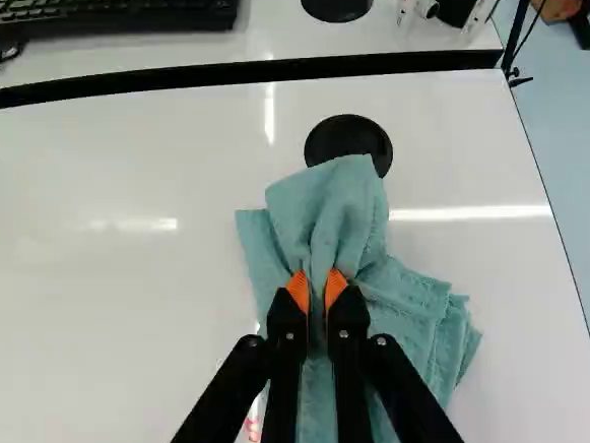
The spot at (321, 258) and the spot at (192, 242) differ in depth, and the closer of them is the spot at (321, 258).
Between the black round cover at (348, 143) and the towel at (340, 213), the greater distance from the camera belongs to the black round cover.
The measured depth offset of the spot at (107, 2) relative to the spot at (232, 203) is 62 mm.
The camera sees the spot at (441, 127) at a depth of 251 mm.
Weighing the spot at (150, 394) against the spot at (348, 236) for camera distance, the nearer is the spot at (348, 236).
